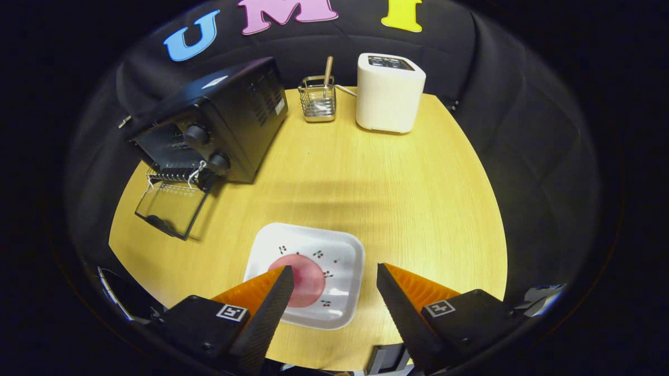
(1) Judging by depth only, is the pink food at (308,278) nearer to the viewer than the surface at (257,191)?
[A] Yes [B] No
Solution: [A]
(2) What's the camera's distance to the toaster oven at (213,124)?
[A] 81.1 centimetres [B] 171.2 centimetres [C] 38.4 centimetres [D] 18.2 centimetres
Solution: [D]
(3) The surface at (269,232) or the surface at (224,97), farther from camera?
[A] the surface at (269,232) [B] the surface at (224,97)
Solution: [A]
